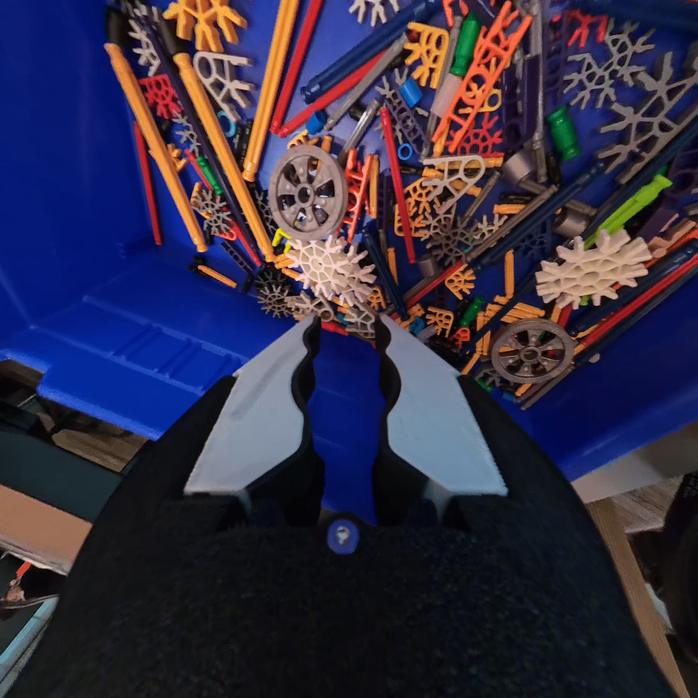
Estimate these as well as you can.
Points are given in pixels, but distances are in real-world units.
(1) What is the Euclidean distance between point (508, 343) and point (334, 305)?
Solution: Estimated: 4.0 inches.
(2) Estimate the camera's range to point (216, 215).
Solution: The camera is 6.1 inches from point (216, 215).
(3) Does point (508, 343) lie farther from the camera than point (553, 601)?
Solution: yep
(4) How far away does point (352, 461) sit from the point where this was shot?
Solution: Close to 5.4 inches.
